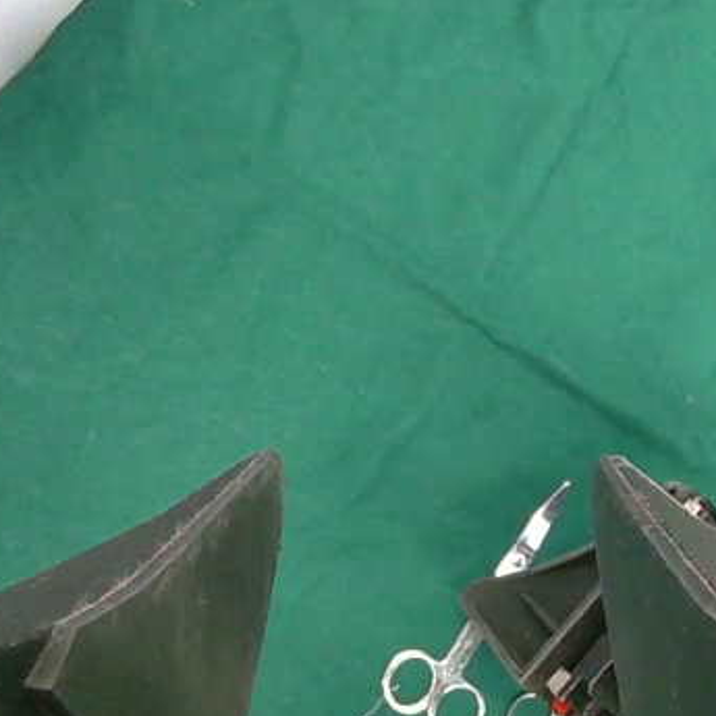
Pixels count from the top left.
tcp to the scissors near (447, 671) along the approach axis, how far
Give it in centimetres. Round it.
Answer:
6 cm.
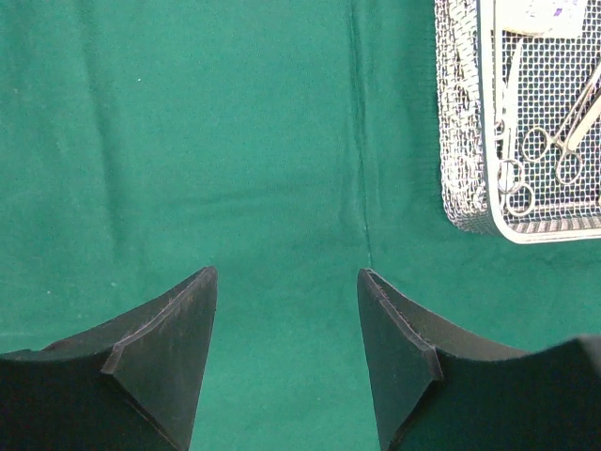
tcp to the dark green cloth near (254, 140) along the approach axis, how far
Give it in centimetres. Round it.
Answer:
14 cm.
